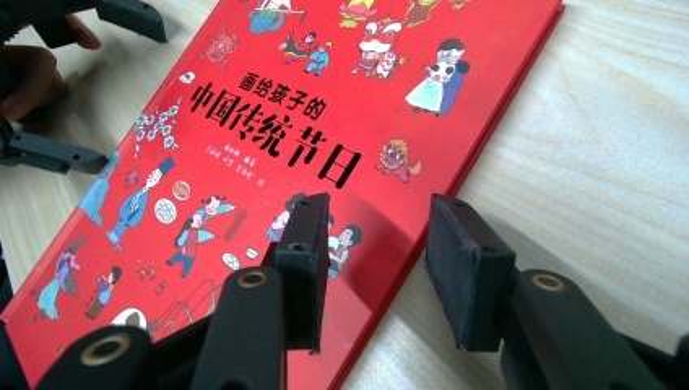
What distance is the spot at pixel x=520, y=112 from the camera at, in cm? 11.7
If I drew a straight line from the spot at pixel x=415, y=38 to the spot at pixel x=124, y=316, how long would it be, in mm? 170
